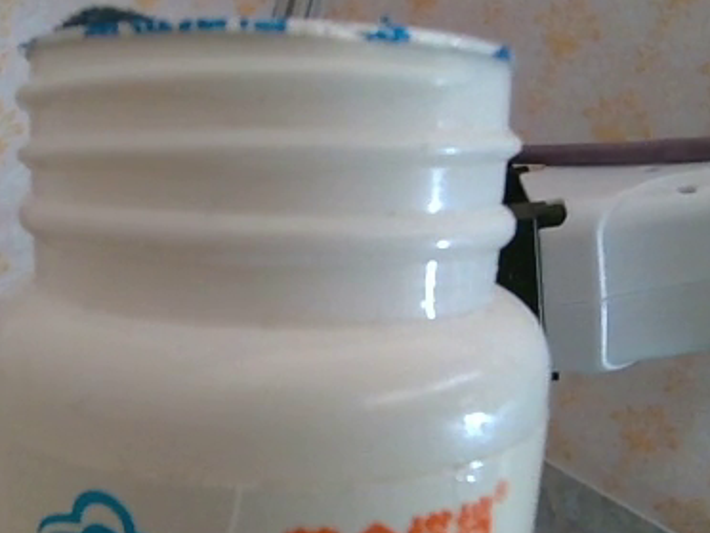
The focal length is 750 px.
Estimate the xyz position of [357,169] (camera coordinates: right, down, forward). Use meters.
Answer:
(0.000, -0.007, 0.053)

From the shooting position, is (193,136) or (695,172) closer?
(193,136)

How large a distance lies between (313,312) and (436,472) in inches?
0.57

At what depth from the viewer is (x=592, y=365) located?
0.766ft

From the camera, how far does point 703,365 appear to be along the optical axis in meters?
0.703

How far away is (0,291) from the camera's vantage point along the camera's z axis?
2.049 feet

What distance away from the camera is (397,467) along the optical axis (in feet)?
0.172

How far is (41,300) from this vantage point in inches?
2.27

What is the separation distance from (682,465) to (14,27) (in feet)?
2.246

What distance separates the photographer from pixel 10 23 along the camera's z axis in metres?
0.529

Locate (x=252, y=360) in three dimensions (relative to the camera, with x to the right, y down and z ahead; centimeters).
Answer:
(-0.7, 0.6, 5.1)

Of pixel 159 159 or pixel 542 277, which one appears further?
pixel 542 277

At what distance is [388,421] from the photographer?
2.04 inches

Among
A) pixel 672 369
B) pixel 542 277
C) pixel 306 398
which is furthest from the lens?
pixel 672 369

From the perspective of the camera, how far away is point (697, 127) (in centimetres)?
67.3

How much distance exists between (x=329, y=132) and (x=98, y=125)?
0.018 meters

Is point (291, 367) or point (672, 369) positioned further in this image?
point (672, 369)

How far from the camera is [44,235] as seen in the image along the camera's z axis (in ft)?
0.189

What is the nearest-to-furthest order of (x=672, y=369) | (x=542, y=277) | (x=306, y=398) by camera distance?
(x=306, y=398) < (x=542, y=277) < (x=672, y=369)

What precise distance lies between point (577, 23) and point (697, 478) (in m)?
0.422

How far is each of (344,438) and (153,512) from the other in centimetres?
1.4

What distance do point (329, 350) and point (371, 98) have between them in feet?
0.059

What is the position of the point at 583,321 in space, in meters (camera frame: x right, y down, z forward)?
(0.065, 0.016, 0.228)
